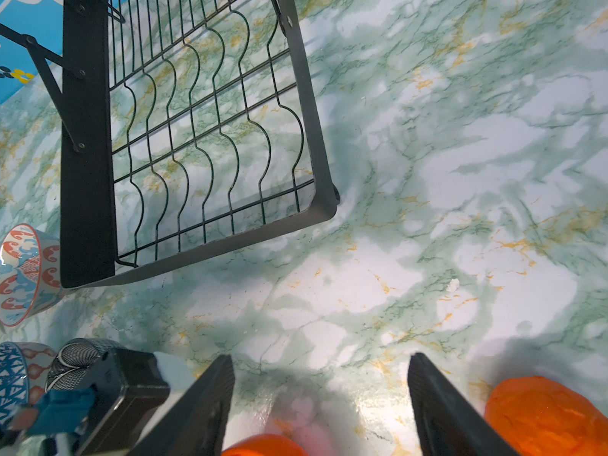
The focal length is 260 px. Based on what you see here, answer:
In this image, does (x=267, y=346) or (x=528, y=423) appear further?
(x=267, y=346)

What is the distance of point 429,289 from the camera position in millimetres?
196

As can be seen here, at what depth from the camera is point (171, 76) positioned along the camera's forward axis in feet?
1.077

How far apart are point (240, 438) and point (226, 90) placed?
13.13 inches

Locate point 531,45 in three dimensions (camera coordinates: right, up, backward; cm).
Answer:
(17.2, 12.9, -18.3)

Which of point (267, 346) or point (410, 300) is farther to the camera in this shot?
point (267, 346)

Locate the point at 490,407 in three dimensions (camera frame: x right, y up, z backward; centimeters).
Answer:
(11.6, -10.4, -15.6)

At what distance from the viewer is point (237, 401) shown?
24.8 centimetres

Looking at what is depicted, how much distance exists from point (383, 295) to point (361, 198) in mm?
79

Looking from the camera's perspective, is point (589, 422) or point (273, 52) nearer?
point (589, 422)

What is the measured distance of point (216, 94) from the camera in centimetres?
29.5

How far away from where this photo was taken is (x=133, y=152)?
1.120 ft

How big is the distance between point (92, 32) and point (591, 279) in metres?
0.578

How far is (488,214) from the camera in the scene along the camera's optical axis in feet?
0.610

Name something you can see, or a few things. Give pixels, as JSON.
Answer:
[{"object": "blue geometric bowl", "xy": [4, 379]}]

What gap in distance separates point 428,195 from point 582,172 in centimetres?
9.8

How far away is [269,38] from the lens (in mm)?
277

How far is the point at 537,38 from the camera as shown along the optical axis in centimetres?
18.2
